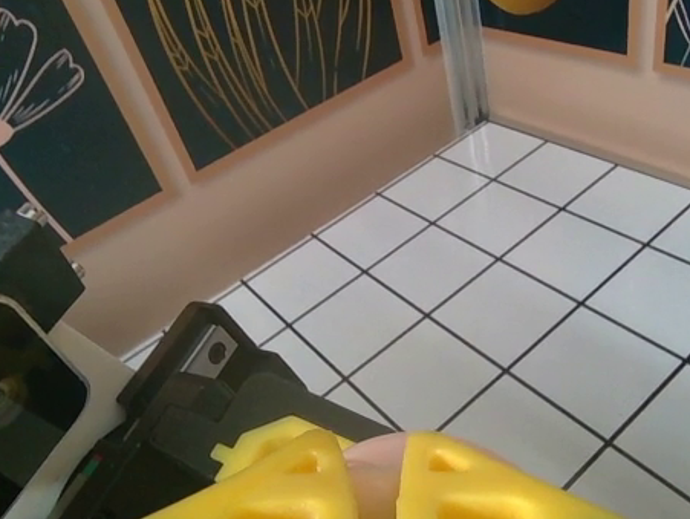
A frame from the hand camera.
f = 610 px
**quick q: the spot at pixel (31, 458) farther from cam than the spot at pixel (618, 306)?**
No

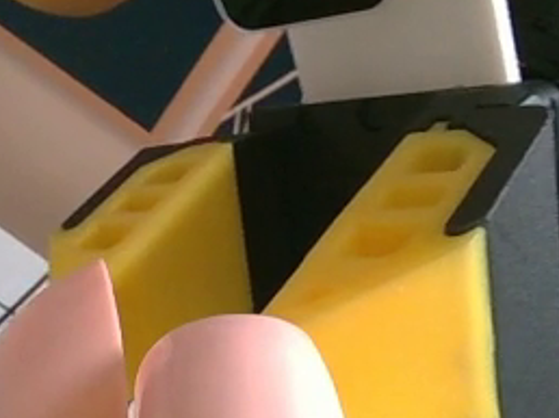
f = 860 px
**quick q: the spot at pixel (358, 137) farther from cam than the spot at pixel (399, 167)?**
Yes

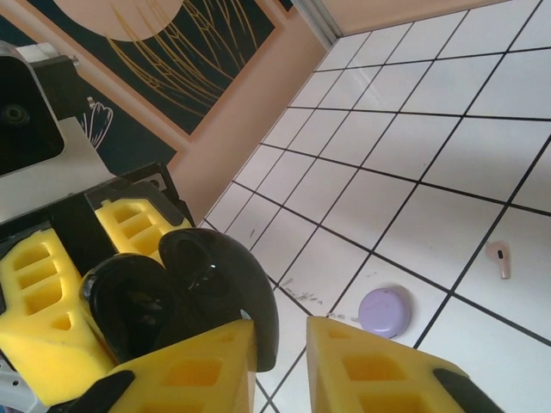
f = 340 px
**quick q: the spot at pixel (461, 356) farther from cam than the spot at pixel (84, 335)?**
Yes

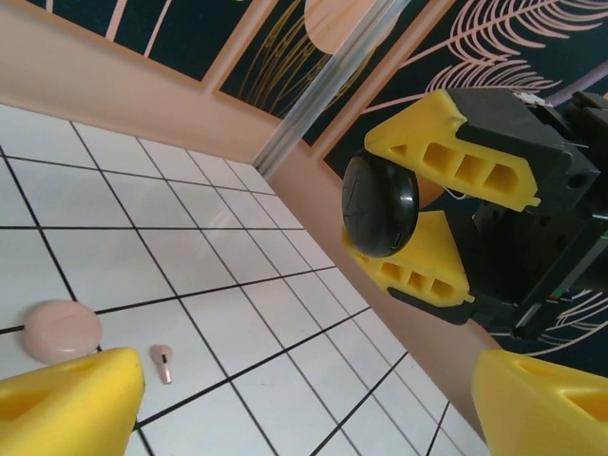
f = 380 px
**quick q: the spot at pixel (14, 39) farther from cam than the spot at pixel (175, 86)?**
No

